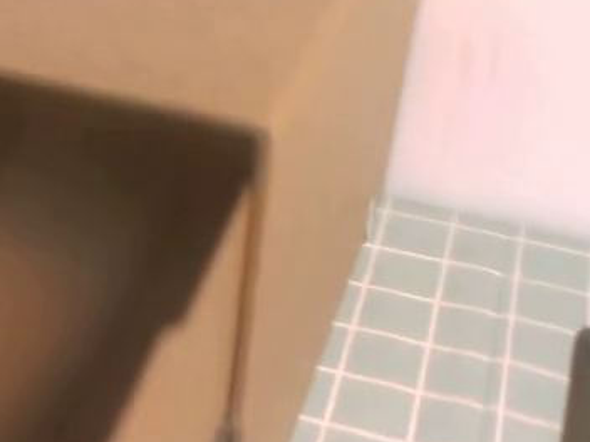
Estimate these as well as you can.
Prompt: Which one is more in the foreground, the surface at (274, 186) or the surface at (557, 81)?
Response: the surface at (274, 186)

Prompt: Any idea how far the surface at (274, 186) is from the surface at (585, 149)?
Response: 41.5 centimetres

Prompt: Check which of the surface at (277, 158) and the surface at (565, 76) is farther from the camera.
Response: the surface at (565, 76)

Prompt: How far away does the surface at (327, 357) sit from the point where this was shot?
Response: 61.6 centimetres

